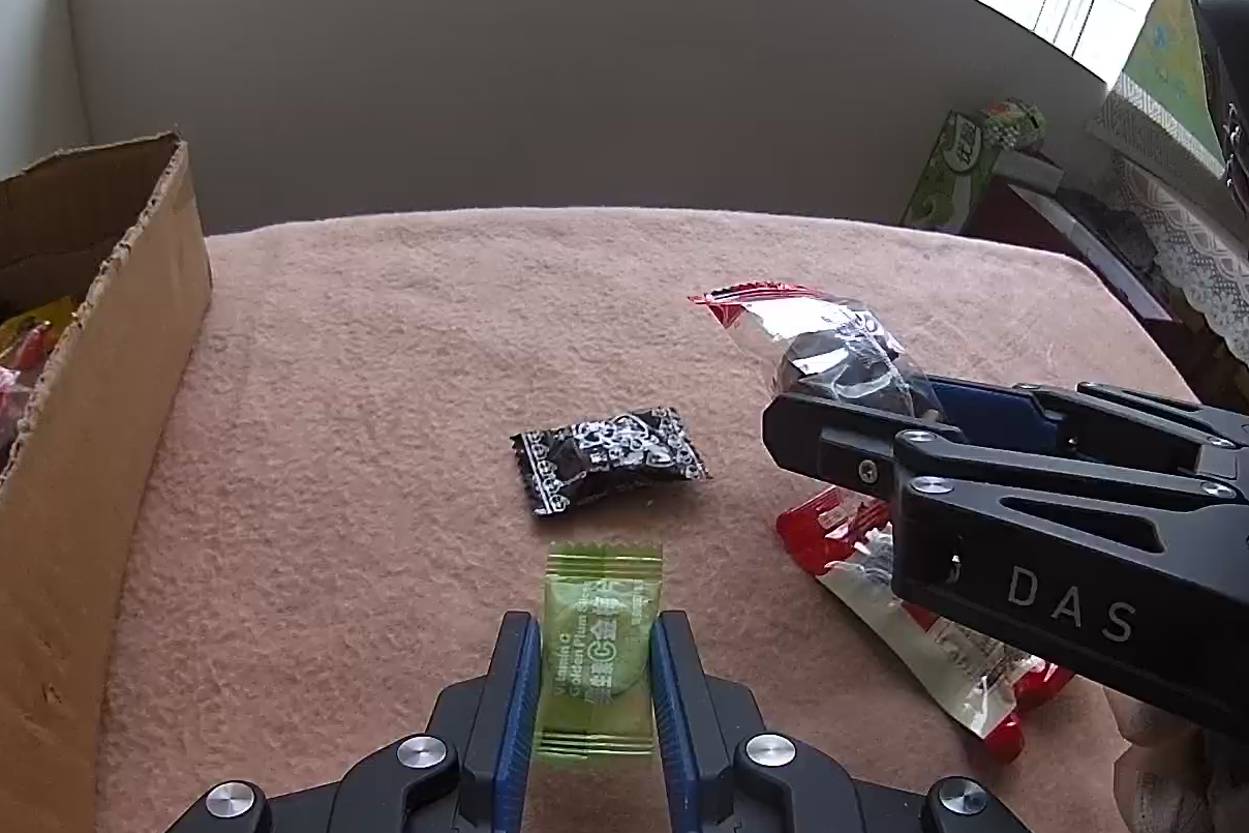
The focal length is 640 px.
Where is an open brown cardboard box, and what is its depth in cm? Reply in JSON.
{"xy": [91, 442], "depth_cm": 10.6}
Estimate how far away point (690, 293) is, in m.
0.242
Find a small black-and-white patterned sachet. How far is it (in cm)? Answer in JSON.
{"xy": [608, 457], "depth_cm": 16.9}
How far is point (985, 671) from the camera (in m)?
0.141
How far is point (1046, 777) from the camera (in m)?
0.129
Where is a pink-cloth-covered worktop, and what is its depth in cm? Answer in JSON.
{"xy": [401, 359], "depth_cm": 19.3}
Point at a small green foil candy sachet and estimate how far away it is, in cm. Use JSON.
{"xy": [598, 644], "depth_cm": 12.0}
